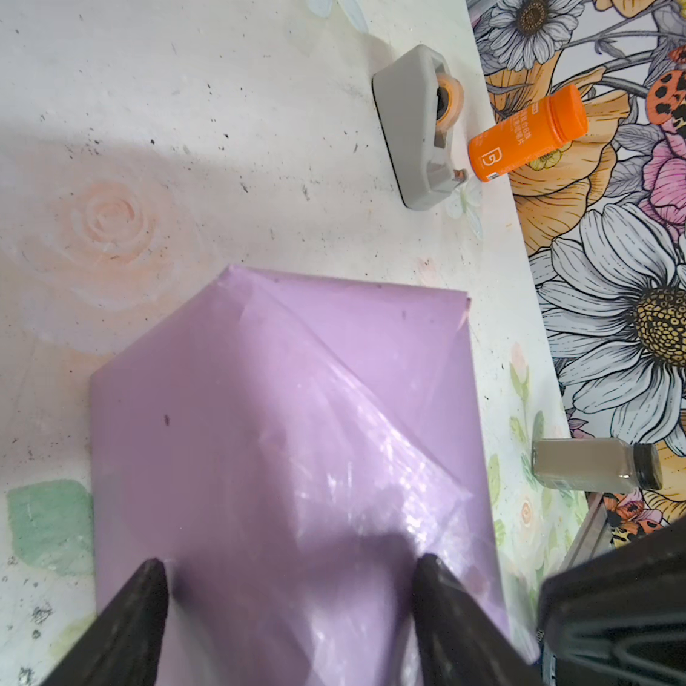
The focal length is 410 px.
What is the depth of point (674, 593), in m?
0.088
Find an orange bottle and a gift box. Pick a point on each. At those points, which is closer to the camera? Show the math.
Orange bottle: at (550, 125), depth ≈ 43.0 cm
Gift box: at (288, 450), depth ≈ 7.6 cm
Comparison: 7.6 < 43.0
Closer: gift box
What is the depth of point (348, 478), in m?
0.082
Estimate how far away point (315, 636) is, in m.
0.073
